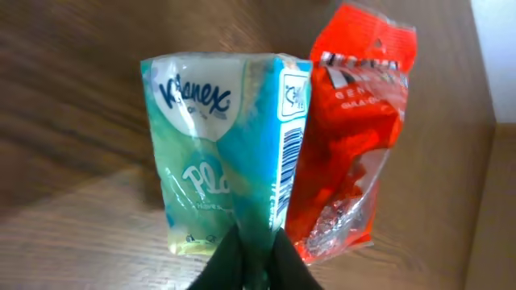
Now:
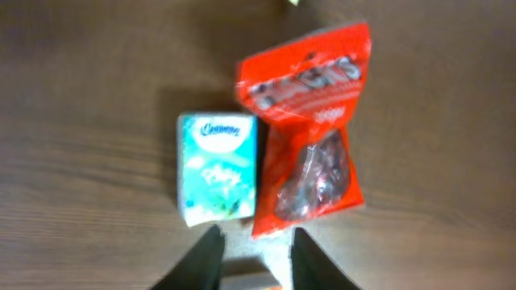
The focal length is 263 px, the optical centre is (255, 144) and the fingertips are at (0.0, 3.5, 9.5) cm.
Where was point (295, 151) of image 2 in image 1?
[343, 157]
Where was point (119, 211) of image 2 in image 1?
[53, 215]
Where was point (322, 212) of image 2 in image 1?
[349, 243]
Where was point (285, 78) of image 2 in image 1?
[353, 59]
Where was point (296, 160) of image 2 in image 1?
[345, 169]
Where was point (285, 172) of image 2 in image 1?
[328, 184]
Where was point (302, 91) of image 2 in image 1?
[376, 78]
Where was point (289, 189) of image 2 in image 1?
[331, 208]
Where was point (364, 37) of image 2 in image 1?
[412, 49]
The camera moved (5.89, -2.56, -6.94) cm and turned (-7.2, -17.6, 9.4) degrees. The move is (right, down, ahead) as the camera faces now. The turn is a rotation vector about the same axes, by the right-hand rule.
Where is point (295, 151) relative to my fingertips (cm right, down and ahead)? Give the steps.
Match in image 1: (343, 157)
Lens distortion: small
Without the rotation = (343, 157) rotated by (7.2, 17.6, -9.4) degrees = (446, 98)
Disparity in x = 446 - 295 = 151 px
Pixels from centre = 446 - 255 = 191 px
Depth = (focal length * move right - pixels from centre * move ahead) / disparity = (263 * 5.89 - 191 * (-6.94)) / 151 = (1549.07 - (-1325.54)) / 151 = 2874.61 / 151 = 19.0 cm
Right of the camera = (x - centre x) * depth / focal length = (295 - 255) * 19.0 / 263 = 2.9 cm
Down from the camera = (y - centre y) * depth / focal length = (151 - 144) * 19.0 / 263 = 0.5 cm
From the fingertips = (right, down, depth) - fingertips = (2.9, 0.5, 19.0) - (0.0, 3.5, 9.5) = (2.9, -3.0, 9.5) cm
Would the fingertips close on that exact spot? no
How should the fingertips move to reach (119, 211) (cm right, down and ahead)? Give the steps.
Match in image 1: (53, 215)
Lens distortion: small
Without the rotation = (53, 215) rotated by (7.2, 17.6, -9.4) degrees = (172, 193)
Disparity in x = 172 - 119 = 53 px
Pixels from centre = 172 - 255 = -83 px
Depth = (focal length * move right - pixels from centre * move ahead) / disparity = (263 * 5.89 - (-83) * (-6.94)) / 53 = (1549.07 - 576.02) / 53 = 973.05 / 53 = 18.4 cm
Right of the camera = (x - centre x) * depth / focal length = (119 - 255) * 18.4 / 263 = -9.5 cm
Down from the camera = (y - centre y) * depth / focal length = (211 - 144) * 18.4 / 263 = 4.7 cm
From the fingertips = (right, down, depth) - fingertips = (-9.5, 4.7, 18.4) - (0.0, 3.5, 9.5) = (-9.5, 1.2, 8.9) cm
Would the fingertips close on that exact spot? no
